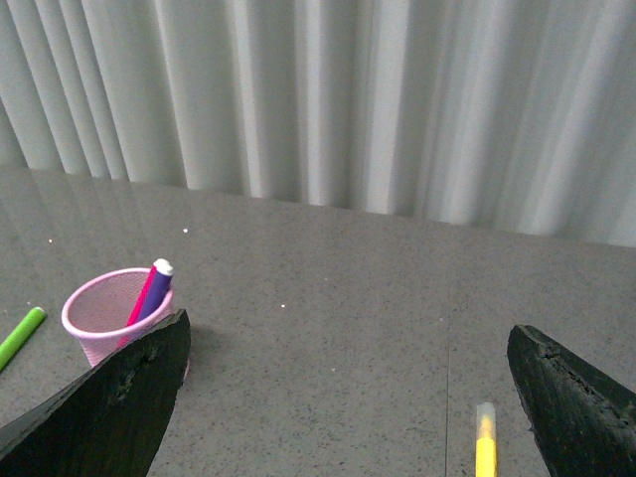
does the yellow marker at <485, 441> exceed 7 inches in distance from the camera
Return a boolean.
True

ok so pixel <377, 304> and pixel <559, 122>, which one is further away from the camera in this shot
Pixel <559, 122>

How far off is the green marker at <21, 336> from whoever took this picture? Round it.
17 inches

Which has the lower depth value, pixel <119, 240> or the cup at <114, 318>?
The cup at <114, 318>

How far back from the lens is pixel <439, 186>? Round it.
26 inches

what's the gap in depth from pixel <434, 51> to pixel <284, 96>
Round it.
4 inches

